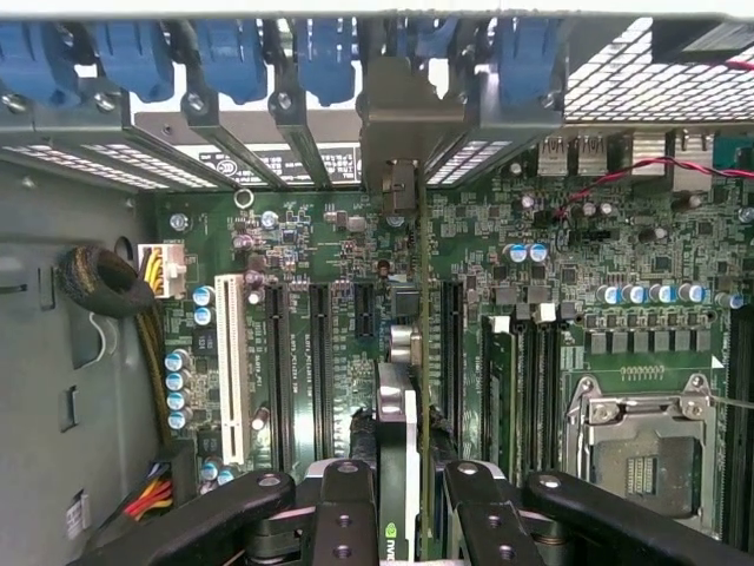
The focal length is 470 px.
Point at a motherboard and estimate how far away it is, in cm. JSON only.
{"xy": [580, 336], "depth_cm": 22.4}
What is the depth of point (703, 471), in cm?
23.0
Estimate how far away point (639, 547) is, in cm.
8.2
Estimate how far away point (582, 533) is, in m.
0.092
